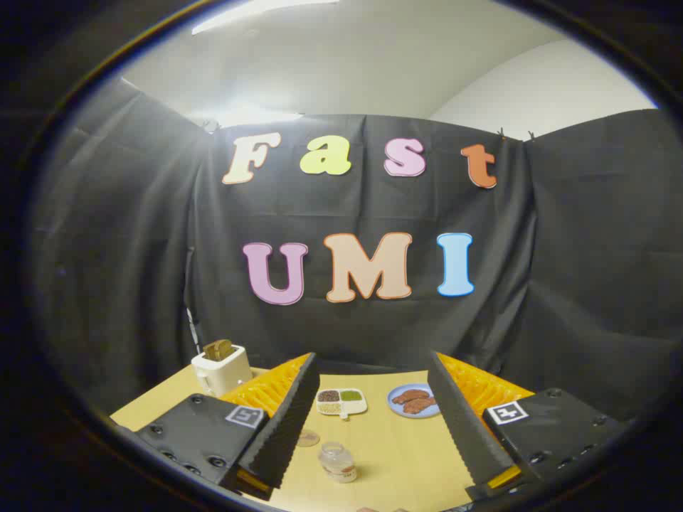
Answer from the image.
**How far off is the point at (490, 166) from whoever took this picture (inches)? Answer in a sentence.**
By my estimate, the point at (490, 166) is 36.2 in from the camera.

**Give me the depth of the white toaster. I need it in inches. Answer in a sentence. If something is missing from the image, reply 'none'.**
The white toaster has a depth from the camera of 22.8 in.

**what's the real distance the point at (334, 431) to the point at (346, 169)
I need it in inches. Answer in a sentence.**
Taking depth into account, the point at (334, 431) and the point at (346, 169) are 44.2 in apart.

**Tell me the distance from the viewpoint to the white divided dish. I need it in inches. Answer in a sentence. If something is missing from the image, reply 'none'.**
The camera is separated from the white divided dish by 23.9 in.

